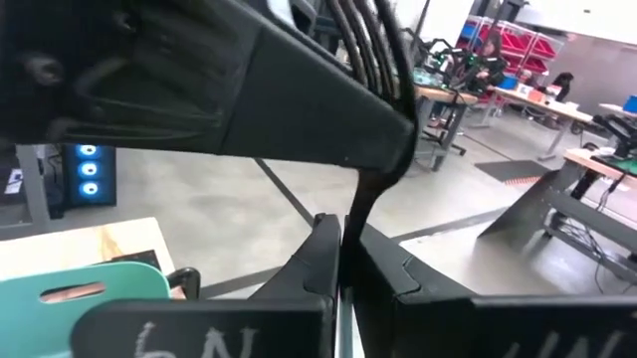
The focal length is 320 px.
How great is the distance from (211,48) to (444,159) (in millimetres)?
3903

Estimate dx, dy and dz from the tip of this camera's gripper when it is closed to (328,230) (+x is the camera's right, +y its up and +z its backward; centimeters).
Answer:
(-0.7, 0.4, 1.6)

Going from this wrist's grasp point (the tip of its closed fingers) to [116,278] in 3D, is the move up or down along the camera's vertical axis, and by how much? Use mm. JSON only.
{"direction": "down", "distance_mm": 100}

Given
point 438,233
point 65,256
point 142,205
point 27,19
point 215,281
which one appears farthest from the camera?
point 438,233

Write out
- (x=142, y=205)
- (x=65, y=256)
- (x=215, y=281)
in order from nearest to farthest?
(x=65, y=256)
(x=215, y=281)
(x=142, y=205)

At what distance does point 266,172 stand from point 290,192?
32.9cm

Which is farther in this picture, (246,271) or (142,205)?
(142,205)

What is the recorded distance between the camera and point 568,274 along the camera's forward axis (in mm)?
2370

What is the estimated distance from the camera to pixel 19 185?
1.403m

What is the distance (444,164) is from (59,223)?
3564mm

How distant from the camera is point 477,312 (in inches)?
1.46

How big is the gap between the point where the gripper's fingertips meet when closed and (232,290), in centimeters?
160.7

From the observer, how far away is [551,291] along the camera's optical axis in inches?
84.59

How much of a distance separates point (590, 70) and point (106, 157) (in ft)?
19.692

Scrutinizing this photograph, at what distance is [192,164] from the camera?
2539 millimetres

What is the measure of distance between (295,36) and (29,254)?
2.079ft

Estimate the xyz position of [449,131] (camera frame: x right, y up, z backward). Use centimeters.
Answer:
(142.3, 49.6, -347.3)

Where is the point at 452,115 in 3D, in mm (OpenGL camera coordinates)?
(1476, 676, -3520)

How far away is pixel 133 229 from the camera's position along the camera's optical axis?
0.593 meters

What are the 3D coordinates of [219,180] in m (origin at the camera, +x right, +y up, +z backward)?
(-0.726, -0.019, -2.421)

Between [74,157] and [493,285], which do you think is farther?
[493,285]

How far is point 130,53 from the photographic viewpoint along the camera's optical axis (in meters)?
0.064

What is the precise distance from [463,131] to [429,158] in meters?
1.944

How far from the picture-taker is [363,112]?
6.6 cm

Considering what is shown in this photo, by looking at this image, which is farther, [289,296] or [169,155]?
[169,155]

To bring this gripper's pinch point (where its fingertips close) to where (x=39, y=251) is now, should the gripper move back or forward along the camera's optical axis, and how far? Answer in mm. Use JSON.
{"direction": "forward", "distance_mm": 394}

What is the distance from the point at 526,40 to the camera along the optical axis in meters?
5.000
